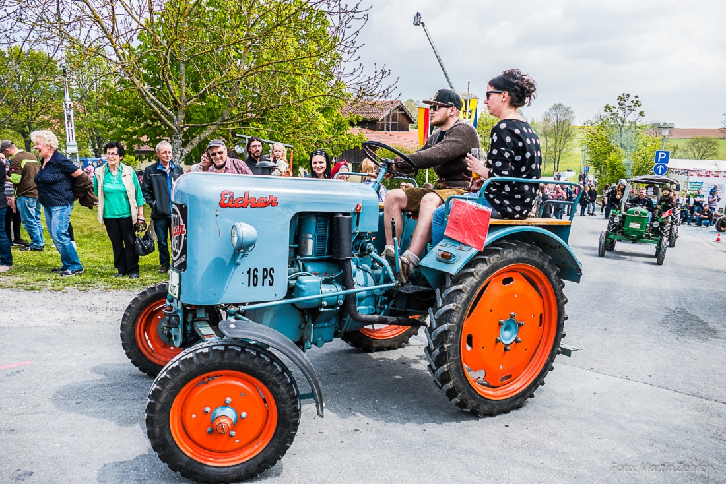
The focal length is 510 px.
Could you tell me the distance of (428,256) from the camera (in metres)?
3.26

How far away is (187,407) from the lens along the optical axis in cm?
239

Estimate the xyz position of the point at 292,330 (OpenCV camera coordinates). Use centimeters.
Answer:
(-43, 53, 310)

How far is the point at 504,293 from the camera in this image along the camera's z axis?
3314mm

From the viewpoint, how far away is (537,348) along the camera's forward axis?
3570 mm

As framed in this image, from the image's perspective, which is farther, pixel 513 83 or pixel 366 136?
pixel 366 136

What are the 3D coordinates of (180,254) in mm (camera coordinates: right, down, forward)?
(-974, 69, 2727)

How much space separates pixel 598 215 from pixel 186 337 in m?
27.9

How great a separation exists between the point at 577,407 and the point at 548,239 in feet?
3.76

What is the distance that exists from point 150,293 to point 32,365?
1126 mm

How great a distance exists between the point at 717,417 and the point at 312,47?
7968 mm

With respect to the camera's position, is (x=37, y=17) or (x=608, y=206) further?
(x=608, y=206)

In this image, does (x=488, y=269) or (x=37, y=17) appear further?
(x=37, y=17)

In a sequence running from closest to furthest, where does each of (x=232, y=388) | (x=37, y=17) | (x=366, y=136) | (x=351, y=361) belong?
(x=232, y=388)
(x=351, y=361)
(x=37, y=17)
(x=366, y=136)

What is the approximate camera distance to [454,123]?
151 inches

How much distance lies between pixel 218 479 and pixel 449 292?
159cm

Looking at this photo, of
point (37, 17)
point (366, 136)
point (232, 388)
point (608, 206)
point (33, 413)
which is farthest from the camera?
point (366, 136)

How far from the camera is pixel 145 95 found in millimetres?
9047

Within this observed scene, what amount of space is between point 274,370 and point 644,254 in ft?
40.1

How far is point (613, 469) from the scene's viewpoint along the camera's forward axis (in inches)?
105

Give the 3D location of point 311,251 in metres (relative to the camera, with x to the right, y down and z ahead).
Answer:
(-0.30, 0.06, 3.04)

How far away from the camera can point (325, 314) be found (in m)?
3.21

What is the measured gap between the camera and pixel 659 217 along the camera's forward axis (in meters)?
12.0
